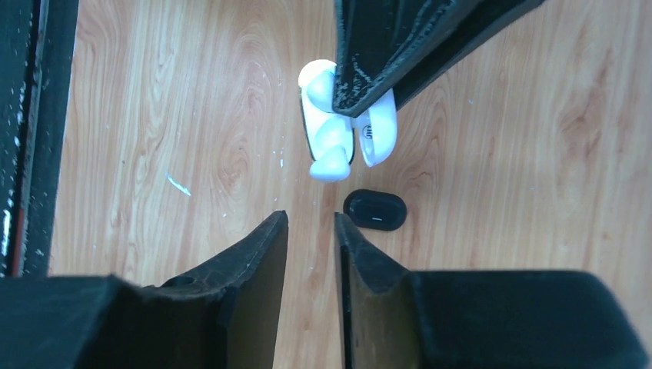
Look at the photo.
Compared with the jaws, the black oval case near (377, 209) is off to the right.
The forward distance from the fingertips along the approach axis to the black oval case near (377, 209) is 0.112 m.
